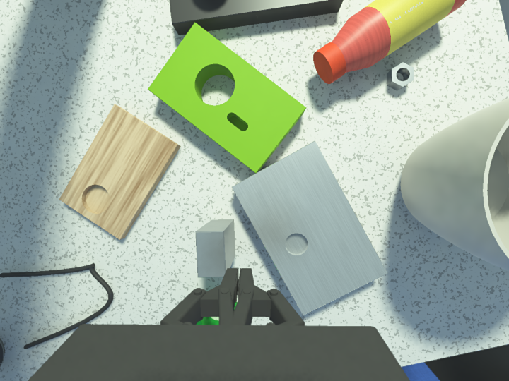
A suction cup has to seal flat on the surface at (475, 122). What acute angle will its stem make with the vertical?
86 deg
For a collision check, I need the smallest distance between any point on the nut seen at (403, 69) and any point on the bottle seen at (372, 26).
0.5 in
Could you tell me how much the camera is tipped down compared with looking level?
86 deg
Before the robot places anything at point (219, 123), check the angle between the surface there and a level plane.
0 deg
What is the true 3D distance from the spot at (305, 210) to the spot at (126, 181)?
7.0 in
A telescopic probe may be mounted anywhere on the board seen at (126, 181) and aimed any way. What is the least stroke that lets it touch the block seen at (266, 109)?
1.0 in
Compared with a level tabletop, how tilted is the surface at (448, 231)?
84 deg
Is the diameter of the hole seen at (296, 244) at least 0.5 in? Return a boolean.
True
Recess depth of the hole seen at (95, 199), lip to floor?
0.2 in
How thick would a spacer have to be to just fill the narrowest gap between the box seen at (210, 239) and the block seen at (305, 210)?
0.7 in
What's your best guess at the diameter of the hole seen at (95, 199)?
1.2 in
